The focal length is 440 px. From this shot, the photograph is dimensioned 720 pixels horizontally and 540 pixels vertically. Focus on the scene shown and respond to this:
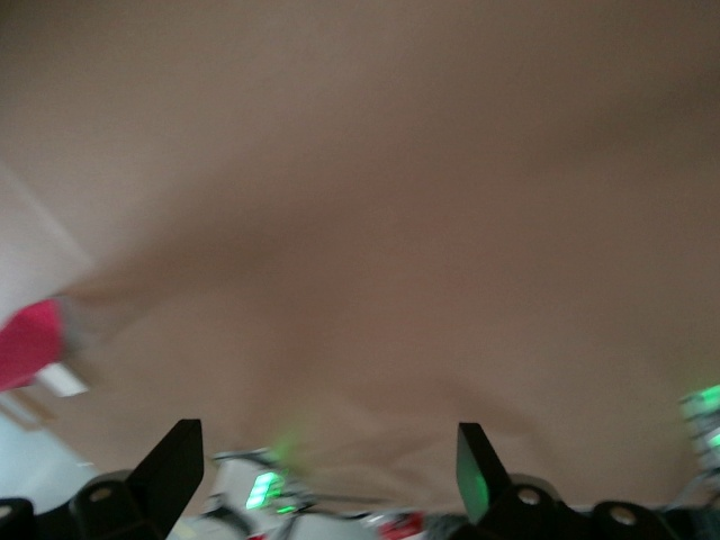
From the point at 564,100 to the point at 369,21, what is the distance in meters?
0.222

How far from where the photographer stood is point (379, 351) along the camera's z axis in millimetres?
733

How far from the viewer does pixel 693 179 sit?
459 mm

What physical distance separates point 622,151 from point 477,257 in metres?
0.205

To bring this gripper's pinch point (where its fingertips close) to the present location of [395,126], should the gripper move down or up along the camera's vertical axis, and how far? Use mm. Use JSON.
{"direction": "up", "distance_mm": 233}

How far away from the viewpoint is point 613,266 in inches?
21.14

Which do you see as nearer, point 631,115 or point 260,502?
point 631,115

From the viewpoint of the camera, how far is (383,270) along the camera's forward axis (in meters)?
0.639

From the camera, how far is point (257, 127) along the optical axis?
0.568 m

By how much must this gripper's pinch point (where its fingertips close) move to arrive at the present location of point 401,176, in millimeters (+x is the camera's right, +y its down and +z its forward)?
(59, -180, 386)

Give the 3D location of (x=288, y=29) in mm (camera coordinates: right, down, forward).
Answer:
(-84, -274, 490)

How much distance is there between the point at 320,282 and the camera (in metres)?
0.685

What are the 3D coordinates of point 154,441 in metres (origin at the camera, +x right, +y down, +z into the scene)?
(-0.563, 0.459, 1.168)

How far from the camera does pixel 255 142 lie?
1.904 ft

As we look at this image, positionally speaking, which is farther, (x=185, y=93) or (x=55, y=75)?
(x=55, y=75)

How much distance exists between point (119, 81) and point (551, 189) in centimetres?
57.9

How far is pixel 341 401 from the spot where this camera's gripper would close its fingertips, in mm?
701

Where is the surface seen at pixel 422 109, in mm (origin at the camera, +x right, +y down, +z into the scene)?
(68, -186, 498)

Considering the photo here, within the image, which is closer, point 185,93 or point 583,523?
point 583,523

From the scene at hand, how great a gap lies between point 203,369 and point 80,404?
0.526 m

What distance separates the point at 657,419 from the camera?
649 mm

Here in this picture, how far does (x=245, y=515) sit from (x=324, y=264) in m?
0.646

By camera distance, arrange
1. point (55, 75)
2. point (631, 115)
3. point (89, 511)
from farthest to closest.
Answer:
point (55, 75) → point (631, 115) → point (89, 511)

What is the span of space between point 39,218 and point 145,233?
0.766ft

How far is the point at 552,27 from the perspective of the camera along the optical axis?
1.379ft

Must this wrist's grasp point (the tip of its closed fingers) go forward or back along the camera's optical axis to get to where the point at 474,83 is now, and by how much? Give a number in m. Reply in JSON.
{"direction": "forward", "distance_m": 0.304}

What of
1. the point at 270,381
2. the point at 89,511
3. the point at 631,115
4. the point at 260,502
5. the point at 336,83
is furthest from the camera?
the point at 260,502
